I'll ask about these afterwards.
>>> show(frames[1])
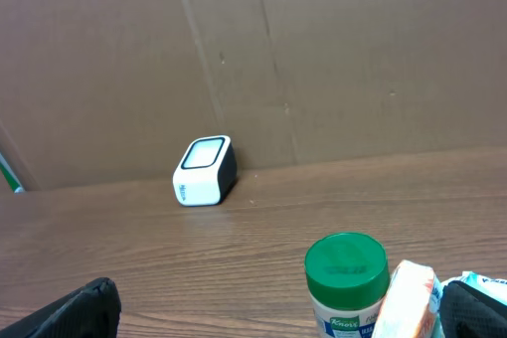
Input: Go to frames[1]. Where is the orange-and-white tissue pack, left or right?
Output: right
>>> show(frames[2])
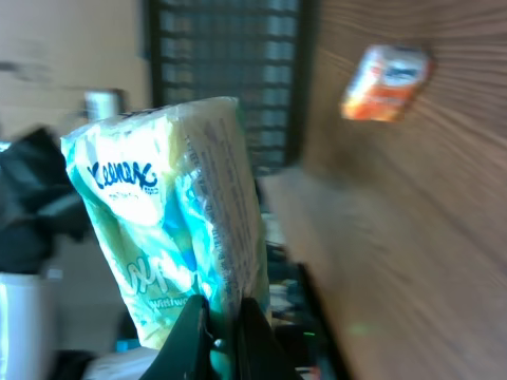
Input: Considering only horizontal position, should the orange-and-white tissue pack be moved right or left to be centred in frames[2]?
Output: left
